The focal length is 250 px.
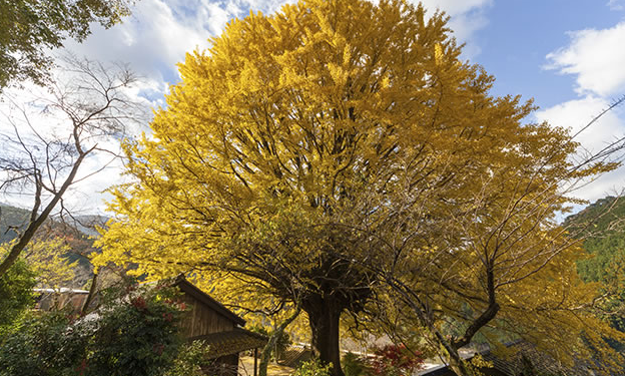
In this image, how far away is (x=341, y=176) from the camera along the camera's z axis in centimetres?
548

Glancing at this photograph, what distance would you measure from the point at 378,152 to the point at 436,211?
1.97 m

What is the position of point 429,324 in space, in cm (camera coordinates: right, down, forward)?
(134, 158, 291)

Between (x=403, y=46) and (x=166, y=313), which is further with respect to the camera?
(x=403, y=46)

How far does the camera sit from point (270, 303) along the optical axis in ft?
25.9

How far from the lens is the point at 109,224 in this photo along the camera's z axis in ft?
18.8

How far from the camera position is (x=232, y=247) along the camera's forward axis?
182 inches

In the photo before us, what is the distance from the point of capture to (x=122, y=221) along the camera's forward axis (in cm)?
585

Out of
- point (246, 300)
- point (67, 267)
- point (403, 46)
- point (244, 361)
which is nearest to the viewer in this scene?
point (403, 46)

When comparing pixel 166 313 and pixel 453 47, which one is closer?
pixel 166 313

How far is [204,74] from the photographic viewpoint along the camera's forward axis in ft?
22.5

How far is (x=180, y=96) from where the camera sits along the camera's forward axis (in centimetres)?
653

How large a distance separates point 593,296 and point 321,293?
241 inches

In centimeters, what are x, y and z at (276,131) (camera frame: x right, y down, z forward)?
(-84, -129, 571)

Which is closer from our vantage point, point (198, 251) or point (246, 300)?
point (198, 251)

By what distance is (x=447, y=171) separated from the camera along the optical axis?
5.25 meters

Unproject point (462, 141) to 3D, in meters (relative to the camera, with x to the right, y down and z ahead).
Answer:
(2.70, -0.84, 4.63)

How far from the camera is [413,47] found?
250 inches

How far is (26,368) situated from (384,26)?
9986 millimetres

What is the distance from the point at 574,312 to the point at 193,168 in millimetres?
7927

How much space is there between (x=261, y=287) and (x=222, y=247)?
249 cm

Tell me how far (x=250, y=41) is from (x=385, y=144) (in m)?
4.63

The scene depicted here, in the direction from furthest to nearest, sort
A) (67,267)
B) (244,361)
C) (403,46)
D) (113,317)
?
1. (67,267)
2. (244,361)
3. (403,46)
4. (113,317)
